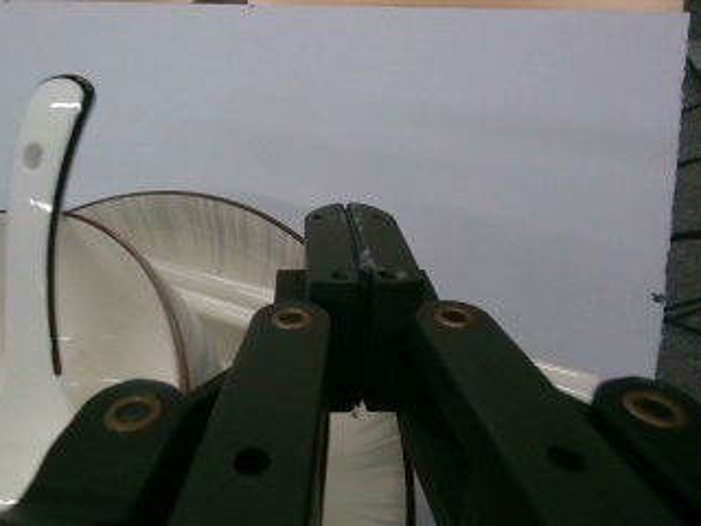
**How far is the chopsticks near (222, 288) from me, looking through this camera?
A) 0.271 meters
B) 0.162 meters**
B

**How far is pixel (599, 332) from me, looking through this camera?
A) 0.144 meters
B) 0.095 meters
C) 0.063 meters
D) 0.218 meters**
A

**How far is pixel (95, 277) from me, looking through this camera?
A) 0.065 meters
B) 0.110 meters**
B

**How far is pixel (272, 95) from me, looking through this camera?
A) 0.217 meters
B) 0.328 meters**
A

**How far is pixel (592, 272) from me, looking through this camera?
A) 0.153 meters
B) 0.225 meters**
A

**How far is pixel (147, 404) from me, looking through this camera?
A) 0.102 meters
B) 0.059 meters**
B

